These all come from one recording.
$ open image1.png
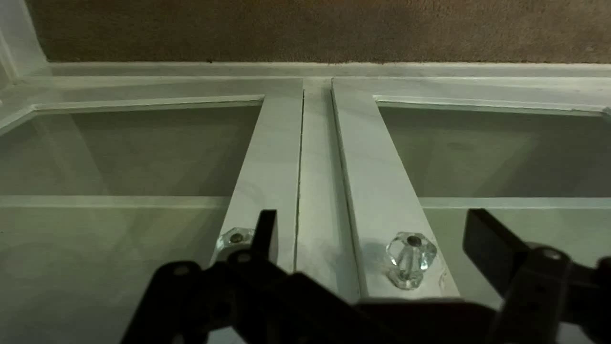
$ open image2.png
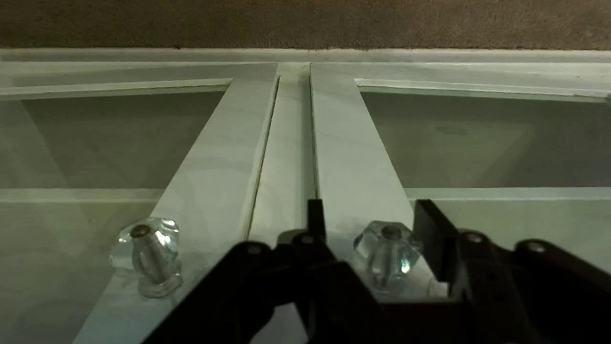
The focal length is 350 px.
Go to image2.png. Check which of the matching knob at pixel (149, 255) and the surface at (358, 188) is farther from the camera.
I'd go with the surface at (358, 188).

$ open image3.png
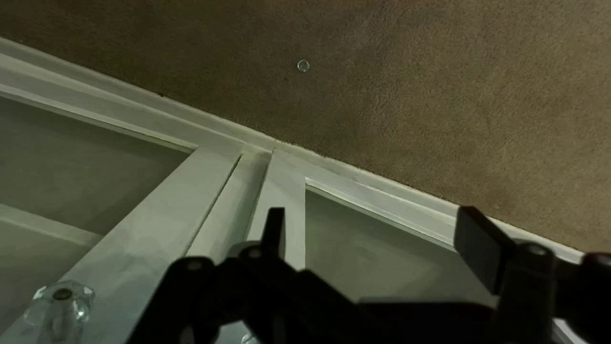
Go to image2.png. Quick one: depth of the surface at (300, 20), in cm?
That's 59.5 centimeters.

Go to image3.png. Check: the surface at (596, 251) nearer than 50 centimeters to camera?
no

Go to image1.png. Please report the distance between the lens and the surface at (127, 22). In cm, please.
63.9 centimeters.

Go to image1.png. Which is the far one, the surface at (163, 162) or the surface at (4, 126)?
My answer is the surface at (163, 162).

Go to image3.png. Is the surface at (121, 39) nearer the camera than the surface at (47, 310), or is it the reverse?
The surface at (47, 310), by the look of it.

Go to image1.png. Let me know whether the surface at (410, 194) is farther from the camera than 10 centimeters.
yes

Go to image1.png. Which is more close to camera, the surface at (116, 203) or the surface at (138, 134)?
The surface at (116, 203) is closer.

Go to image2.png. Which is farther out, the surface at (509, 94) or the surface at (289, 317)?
The surface at (509, 94).

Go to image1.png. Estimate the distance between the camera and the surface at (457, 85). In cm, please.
Somewhere near 59.2 centimeters.

